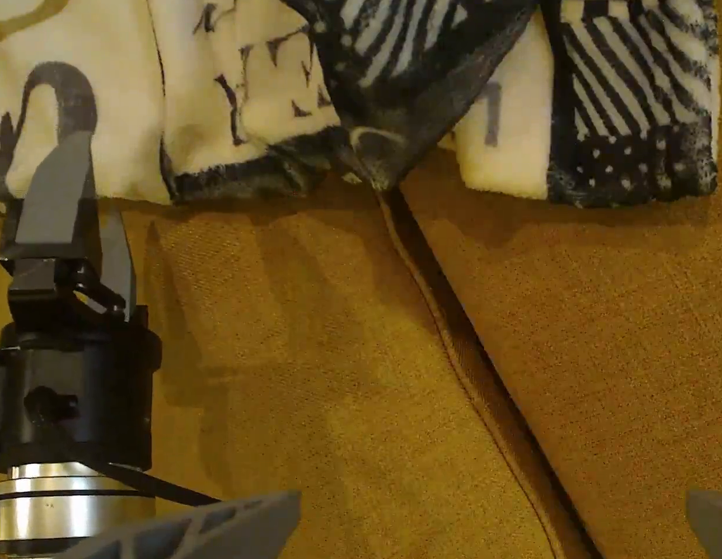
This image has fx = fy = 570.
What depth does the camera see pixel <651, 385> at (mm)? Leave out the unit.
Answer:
247
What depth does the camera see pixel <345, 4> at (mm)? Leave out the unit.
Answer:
200
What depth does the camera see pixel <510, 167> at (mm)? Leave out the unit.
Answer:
242
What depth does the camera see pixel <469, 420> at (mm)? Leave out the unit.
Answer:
326
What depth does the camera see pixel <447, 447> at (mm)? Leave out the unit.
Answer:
327
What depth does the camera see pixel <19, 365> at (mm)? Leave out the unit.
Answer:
272
